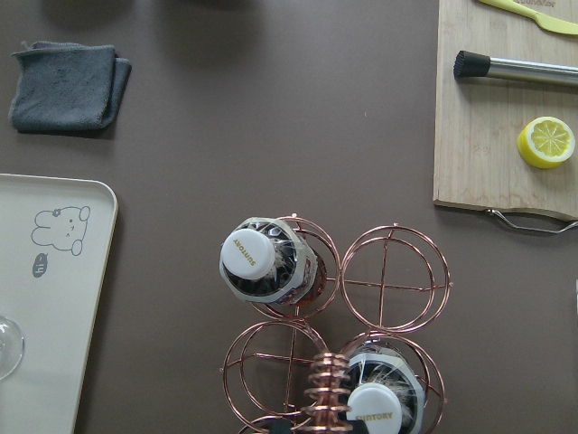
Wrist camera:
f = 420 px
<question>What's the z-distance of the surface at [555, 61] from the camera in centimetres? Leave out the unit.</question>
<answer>55.7</answer>
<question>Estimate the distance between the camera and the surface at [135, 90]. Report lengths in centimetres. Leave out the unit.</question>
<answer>54.4</answer>
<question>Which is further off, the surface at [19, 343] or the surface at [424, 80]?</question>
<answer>surface at [424, 80]</answer>
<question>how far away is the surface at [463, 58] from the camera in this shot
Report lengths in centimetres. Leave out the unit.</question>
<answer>51.5</answer>
